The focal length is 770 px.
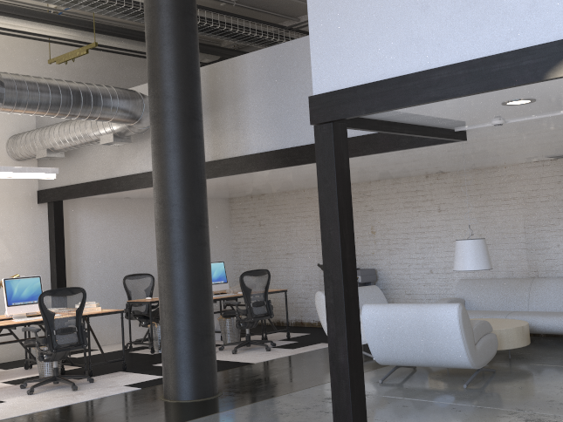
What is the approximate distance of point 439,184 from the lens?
11.2 metres

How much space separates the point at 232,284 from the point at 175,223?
6.78 meters

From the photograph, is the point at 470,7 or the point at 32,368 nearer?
the point at 470,7

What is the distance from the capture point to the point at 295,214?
1305 centimetres

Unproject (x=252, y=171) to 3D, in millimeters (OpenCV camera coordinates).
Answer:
(-310, -427, 8288)

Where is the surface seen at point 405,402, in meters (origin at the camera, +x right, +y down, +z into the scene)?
(1.06, 1.64, 6.71)

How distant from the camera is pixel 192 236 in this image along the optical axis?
7377 mm

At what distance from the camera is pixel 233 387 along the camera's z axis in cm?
783

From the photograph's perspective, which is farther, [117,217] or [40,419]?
[117,217]

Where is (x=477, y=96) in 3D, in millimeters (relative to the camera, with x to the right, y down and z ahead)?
(1252, -734, 4964)

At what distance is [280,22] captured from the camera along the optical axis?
13.2m

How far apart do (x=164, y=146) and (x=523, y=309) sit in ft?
17.3

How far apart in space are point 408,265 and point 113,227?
4606 millimetres

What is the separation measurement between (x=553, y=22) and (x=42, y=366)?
711cm

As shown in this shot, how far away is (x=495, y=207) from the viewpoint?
35.0 feet

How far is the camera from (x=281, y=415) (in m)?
6.47

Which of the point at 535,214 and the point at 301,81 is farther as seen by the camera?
the point at 535,214

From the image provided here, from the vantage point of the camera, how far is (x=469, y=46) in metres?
4.41

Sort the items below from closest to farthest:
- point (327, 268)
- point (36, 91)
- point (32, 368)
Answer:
point (327, 268), point (36, 91), point (32, 368)

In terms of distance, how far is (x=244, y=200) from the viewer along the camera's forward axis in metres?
13.8

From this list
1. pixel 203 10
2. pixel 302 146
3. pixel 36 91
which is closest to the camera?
pixel 36 91

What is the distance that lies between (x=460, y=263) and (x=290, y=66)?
291cm

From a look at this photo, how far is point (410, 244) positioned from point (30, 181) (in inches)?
223
